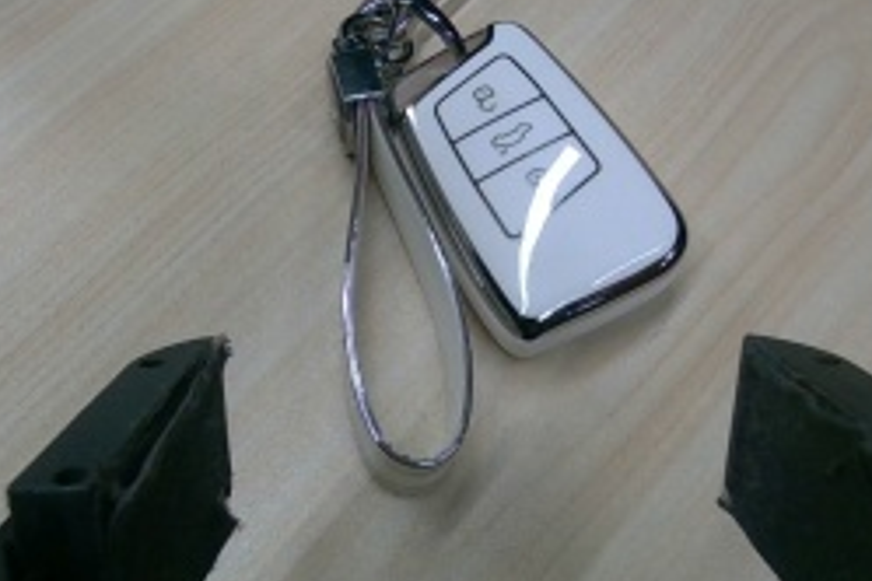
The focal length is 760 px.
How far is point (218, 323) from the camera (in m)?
0.15
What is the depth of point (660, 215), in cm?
13.5
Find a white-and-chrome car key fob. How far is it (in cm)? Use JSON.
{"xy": [551, 215], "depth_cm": 13.5}
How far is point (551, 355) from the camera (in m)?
0.14
